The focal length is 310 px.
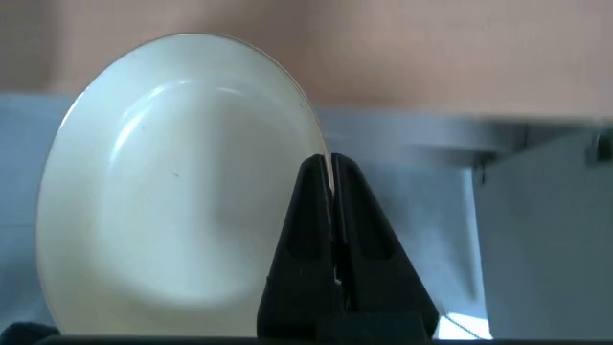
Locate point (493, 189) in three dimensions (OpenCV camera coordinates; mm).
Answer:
(360, 34, 595)

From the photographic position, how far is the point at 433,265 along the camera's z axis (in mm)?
854

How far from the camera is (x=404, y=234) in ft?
2.875

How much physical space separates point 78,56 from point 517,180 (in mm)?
604

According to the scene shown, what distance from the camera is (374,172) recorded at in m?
0.899

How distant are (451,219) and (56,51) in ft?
2.856

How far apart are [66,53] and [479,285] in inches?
37.49

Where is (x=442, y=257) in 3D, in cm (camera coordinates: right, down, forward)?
(37.4, 23.3, 84.7)

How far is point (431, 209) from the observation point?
2.810 ft

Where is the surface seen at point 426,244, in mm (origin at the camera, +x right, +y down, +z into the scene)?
(333, 201, 859)

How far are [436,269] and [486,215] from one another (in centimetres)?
27.6

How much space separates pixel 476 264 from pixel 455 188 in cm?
20.7

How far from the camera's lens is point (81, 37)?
292 mm

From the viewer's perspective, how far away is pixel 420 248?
86.3cm

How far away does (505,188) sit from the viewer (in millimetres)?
548

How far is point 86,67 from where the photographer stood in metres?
0.291

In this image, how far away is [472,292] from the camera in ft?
2.706
